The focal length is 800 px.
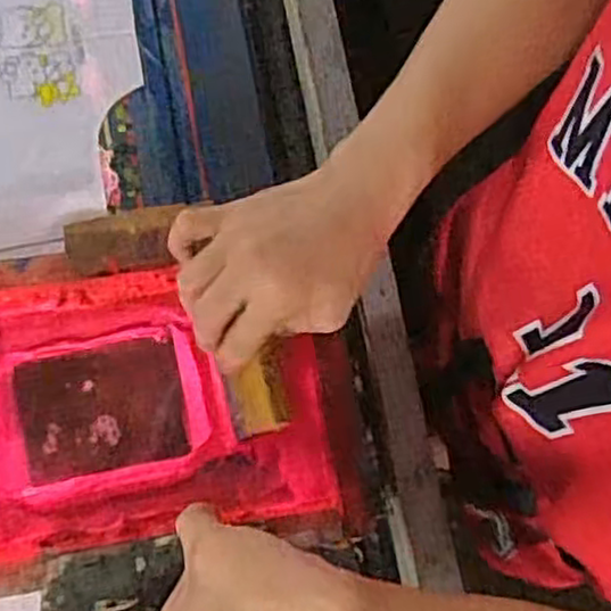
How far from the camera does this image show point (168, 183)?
0.590 meters

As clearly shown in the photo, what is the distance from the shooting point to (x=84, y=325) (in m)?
0.556

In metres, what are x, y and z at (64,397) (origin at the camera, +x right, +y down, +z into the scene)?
(-0.159, 0.060, 0.545)

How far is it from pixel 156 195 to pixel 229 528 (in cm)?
25.5

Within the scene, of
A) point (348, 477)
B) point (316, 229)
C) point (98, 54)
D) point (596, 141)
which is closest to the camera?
point (596, 141)

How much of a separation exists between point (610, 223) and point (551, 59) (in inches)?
5.65

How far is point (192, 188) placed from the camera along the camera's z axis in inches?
23.40

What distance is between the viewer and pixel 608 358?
0.379 meters

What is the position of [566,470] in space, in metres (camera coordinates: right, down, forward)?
(0.152, 0.096, 0.465)

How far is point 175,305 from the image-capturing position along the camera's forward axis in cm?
55.9

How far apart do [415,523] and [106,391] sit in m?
0.228

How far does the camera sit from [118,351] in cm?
55.4

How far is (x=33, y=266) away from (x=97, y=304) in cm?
5.1

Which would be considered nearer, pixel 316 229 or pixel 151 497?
pixel 316 229

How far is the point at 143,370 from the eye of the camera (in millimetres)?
553

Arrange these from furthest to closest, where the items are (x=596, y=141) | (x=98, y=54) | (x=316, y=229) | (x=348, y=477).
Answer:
(x=98, y=54), (x=348, y=477), (x=316, y=229), (x=596, y=141)

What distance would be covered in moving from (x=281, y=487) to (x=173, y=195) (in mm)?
223

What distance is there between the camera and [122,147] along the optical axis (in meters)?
0.585

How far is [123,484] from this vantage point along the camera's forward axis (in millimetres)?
532

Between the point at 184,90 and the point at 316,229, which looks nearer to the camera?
the point at 316,229

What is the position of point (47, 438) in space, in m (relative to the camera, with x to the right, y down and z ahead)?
(-0.168, 0.086, 0.538)

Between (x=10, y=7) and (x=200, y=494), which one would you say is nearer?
(x=200, y=494)

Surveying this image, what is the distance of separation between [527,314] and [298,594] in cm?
20.3
